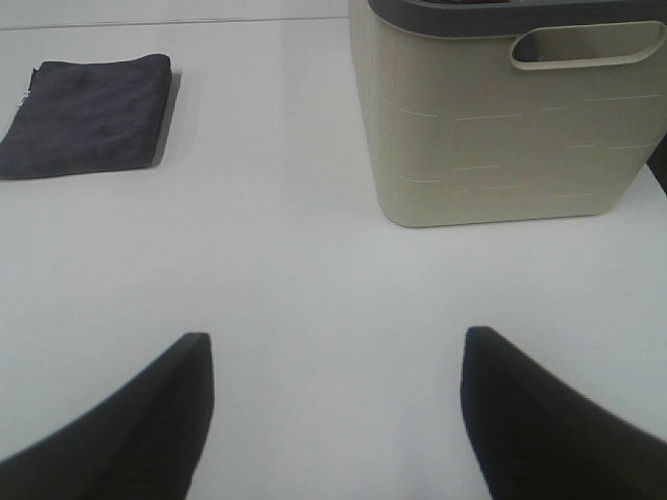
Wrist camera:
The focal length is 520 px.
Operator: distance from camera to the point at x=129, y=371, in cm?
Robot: 37.9
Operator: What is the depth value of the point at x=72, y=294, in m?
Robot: 0.422
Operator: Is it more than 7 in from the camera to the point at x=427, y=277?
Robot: Yes.
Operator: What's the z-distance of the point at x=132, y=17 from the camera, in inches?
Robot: 27.7
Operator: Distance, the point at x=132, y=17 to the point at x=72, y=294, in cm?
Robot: 44.3
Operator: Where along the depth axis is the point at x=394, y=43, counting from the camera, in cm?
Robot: 32.4
